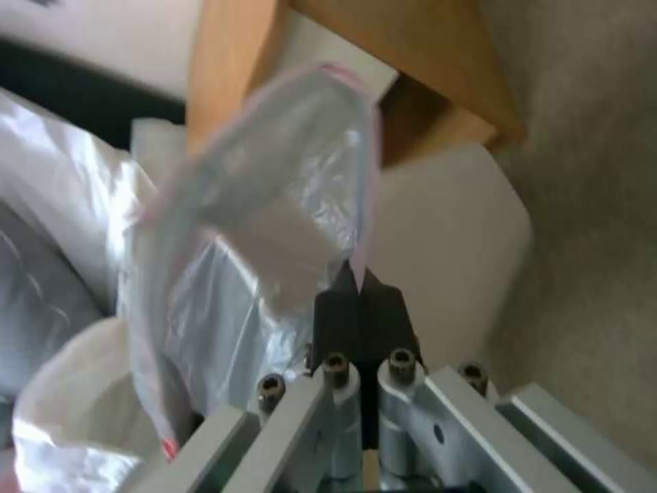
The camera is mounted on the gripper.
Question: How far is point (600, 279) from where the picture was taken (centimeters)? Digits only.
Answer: 44.3

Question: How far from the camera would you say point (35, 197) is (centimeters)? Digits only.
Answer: 61.4

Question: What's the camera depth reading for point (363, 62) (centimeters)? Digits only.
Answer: 38.0

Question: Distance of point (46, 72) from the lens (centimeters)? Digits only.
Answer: 64.0

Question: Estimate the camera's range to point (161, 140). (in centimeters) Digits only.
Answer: 72.4

